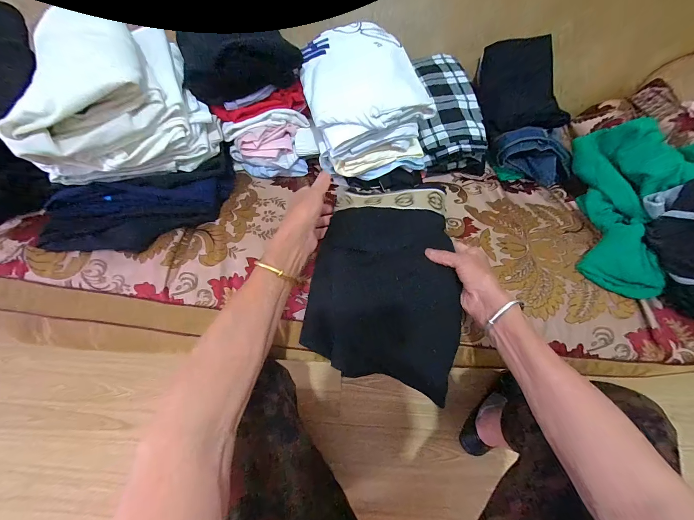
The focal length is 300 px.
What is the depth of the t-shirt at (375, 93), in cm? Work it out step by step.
Endpoints: (306, 99), (411, 62)
Actual span ≈ 19.3 cm
Span in pixels = √((411 - 306)² + (99 - 62)²) = 111 px
Depth = focal length · actual span / span in pixels = 300 · 19.3 / 111 = 52.2 cm
